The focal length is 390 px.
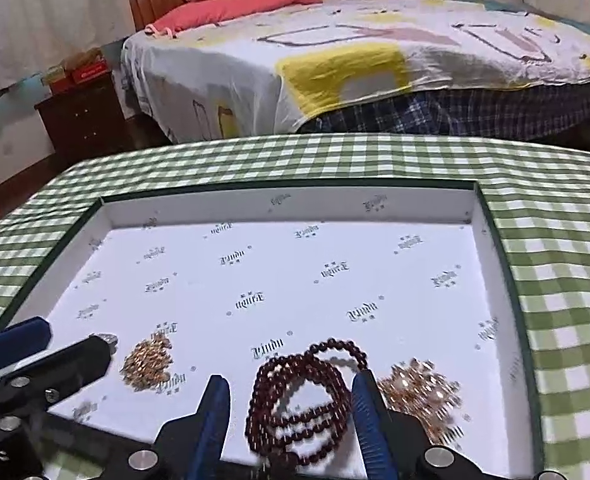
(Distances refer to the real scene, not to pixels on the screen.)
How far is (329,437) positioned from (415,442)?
9.5 centimetres

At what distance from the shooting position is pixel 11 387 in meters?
0.094

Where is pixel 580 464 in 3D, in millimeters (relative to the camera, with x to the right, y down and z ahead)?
(139, 102, 125)

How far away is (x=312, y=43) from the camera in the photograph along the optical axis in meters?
0.611

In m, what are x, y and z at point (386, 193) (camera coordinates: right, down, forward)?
(0.067, -0.036, 0.282)

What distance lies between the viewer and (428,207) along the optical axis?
279mm

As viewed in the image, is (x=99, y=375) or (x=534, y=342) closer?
(x=99, y=375)

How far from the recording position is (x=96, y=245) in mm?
331

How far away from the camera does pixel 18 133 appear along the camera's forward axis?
6.487 ft

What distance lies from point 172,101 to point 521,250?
44.32 inches

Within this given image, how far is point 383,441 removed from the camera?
0.077 m

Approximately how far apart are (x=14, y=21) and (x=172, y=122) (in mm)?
1516

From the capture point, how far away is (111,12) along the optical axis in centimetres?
185.0

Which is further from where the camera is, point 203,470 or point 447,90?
point 447,90

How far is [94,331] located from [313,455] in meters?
0.179

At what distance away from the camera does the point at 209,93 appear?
75.0 cm

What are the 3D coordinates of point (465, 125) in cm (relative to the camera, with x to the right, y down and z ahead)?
(32.6, -22.8, 67.6)

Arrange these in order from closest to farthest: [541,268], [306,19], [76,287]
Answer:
1. [541,268]
2. [76,287]
3. [306,19]

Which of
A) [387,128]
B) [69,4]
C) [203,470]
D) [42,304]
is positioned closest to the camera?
[203,470]

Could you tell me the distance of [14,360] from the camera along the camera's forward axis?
0.495ft

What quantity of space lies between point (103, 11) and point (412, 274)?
2447mm

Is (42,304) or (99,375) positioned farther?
(42,304)
